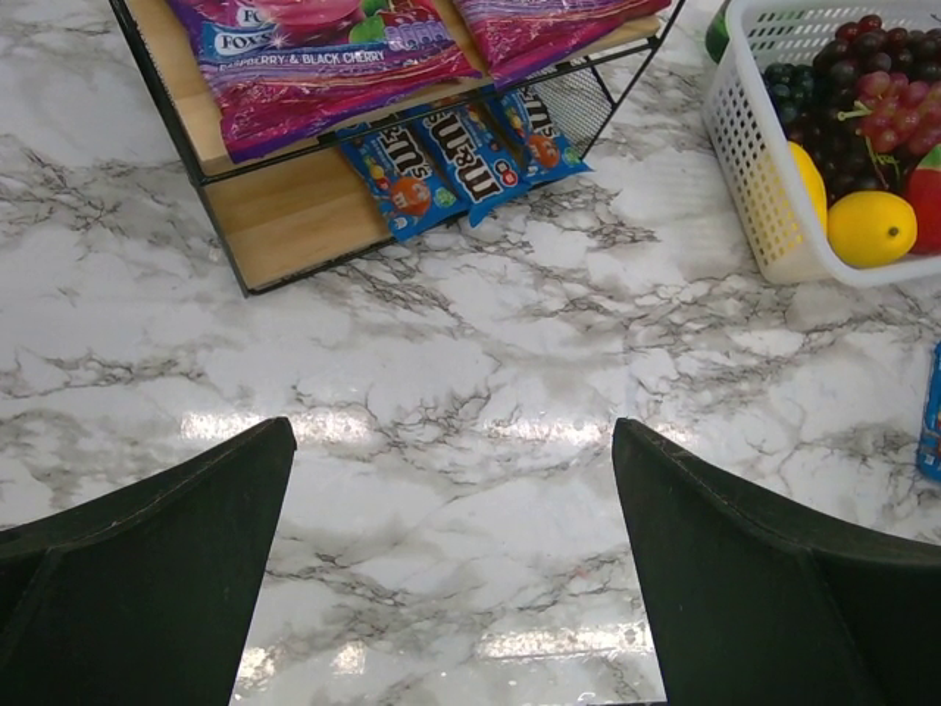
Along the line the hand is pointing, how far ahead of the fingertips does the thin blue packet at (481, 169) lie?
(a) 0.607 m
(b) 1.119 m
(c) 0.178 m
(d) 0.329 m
(d) 0.329 m
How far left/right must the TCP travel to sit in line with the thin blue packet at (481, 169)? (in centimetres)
1.2 cm to the right.
